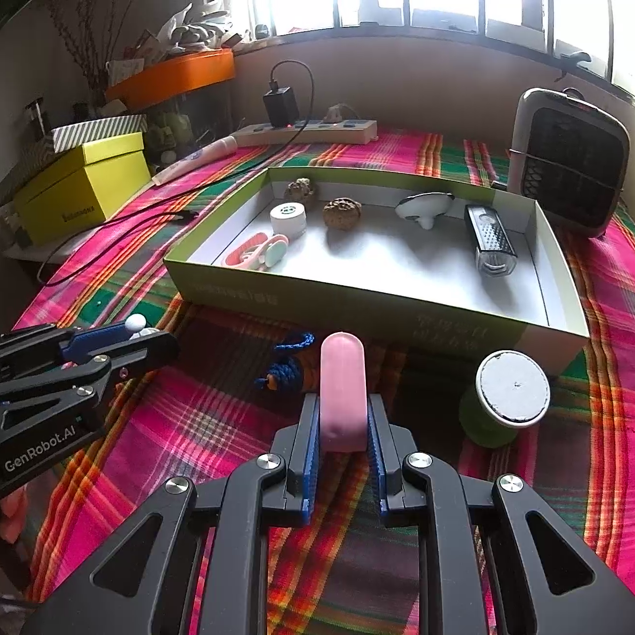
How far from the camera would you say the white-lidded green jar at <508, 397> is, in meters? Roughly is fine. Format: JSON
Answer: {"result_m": 0.10}
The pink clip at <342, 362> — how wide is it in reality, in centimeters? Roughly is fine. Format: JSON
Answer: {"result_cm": 2}
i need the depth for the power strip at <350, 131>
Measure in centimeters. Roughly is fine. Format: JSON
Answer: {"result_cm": 37}
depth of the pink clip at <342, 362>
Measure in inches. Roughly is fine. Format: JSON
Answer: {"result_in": 5}
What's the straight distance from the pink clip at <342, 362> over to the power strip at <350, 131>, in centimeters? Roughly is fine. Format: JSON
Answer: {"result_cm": 40}
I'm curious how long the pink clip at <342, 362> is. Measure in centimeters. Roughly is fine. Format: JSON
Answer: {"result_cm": 5}
